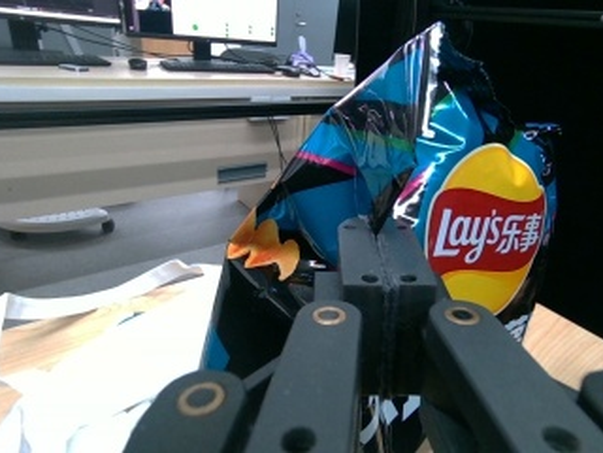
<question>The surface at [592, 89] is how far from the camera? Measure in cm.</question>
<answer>The depth is 100.9 centimetres.</answer>
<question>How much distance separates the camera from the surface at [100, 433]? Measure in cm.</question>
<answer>Estimated at 34.1 centimetres.</answer>
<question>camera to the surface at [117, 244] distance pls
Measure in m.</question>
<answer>Its depth is about 1.821 metres.</answer>
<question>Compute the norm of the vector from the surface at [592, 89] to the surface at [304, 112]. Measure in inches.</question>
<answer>Close to 32.8 inches.</answer>
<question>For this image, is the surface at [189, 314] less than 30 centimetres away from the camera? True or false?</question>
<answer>False.</answer>
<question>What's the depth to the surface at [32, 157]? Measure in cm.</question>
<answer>The surface at [32, 157] sits about 125.4 centimetres away.</answer>
